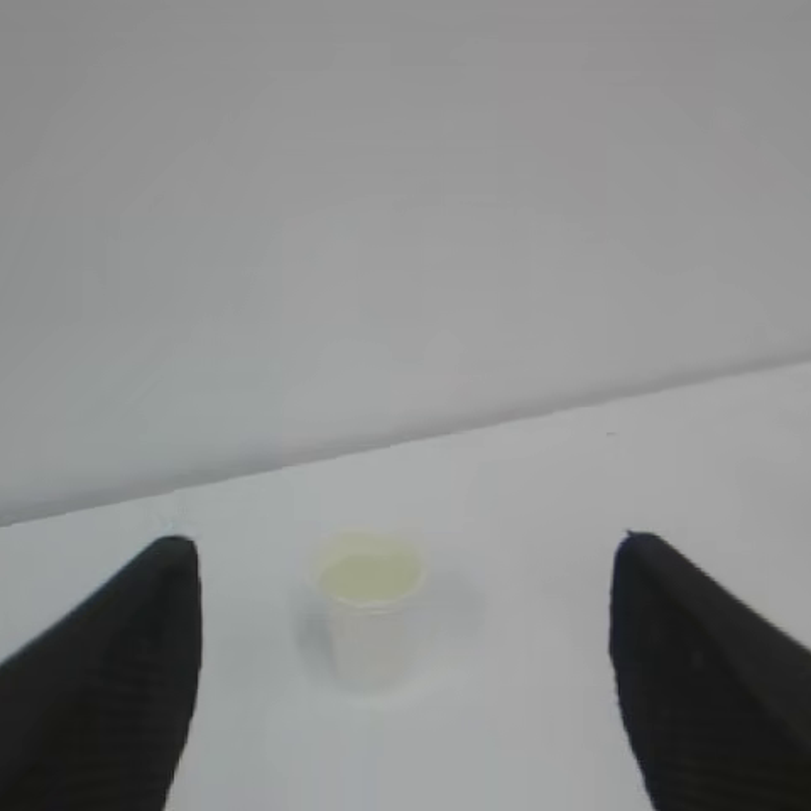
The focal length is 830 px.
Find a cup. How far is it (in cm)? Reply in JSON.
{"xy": [369, 575], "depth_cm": 53.2}
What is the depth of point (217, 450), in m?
0.757
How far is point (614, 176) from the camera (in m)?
0.704
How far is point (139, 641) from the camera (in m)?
0.095
